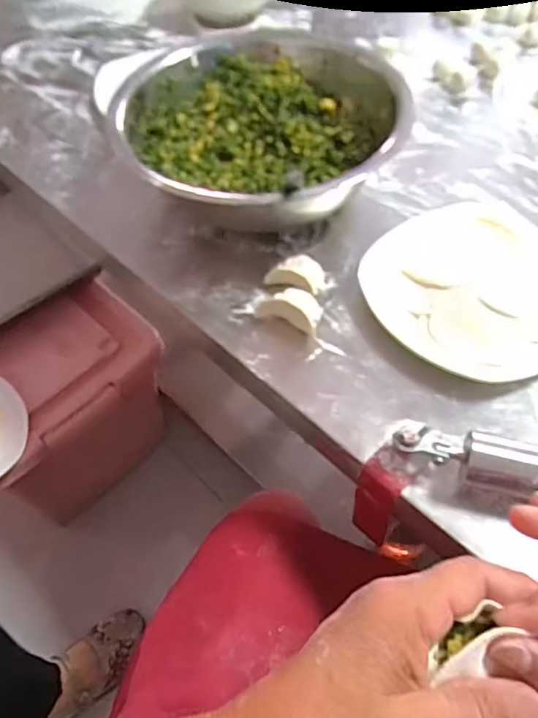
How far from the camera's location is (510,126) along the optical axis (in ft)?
2.074

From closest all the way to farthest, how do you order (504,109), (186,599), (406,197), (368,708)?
(368,708) → (186,599) → (406,197) → (504,109)

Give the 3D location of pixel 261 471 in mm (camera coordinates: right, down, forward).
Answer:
(-13, 184, 933)

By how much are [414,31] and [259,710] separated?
80.4cm

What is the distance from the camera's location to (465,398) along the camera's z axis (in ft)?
1.427

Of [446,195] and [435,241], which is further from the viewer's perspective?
[446,195]

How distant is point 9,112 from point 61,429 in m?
0.404

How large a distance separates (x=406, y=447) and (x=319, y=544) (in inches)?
5.96

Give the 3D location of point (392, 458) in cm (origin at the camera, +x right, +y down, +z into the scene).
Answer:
(8.8, 7.0, 40.5)

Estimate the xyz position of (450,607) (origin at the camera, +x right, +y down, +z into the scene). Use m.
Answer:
(0.071, 0.097, 0.222)

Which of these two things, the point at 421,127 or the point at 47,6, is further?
the point at 47,6

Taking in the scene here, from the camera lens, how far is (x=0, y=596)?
0.925 meters

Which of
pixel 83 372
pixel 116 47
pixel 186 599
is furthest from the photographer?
pixel 83 372

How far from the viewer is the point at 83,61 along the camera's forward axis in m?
0.733

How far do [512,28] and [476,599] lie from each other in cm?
75.6

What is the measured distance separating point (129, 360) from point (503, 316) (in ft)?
1.781

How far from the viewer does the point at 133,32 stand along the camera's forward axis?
2.521 ft

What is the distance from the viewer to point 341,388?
0.446 m

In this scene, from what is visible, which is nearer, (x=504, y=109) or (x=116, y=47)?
(x=504, y=109)

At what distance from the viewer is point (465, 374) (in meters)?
0.442

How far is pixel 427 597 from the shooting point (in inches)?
8.62

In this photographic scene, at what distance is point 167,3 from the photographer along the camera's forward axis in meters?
0.803

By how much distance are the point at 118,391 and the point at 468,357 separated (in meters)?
0.536
